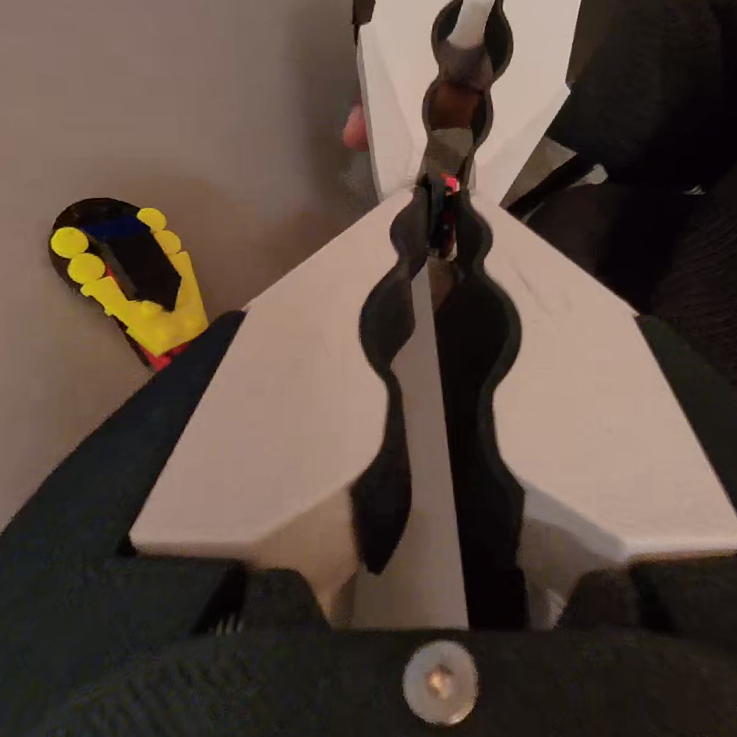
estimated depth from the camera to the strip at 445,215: 12.1 centimeters
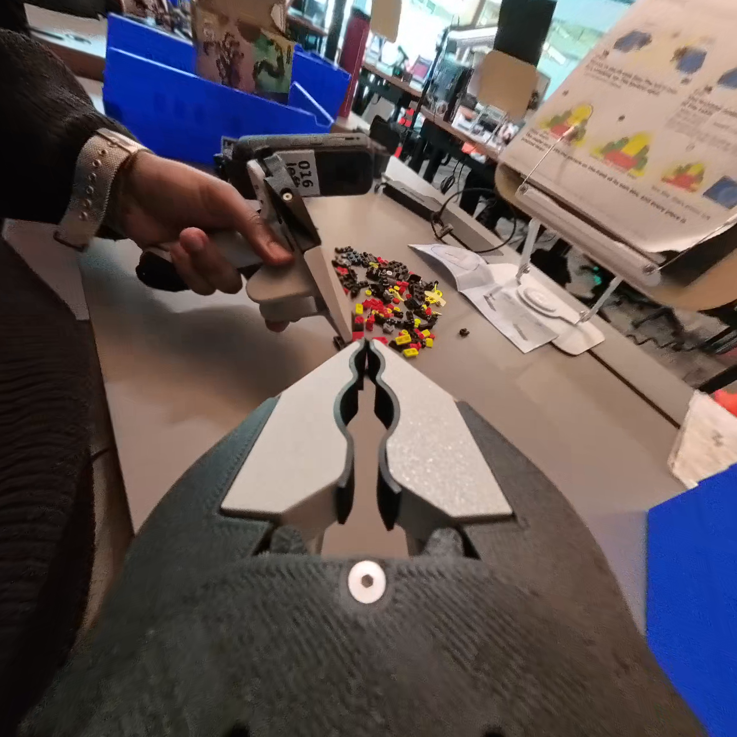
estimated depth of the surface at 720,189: 33.1 centimeters
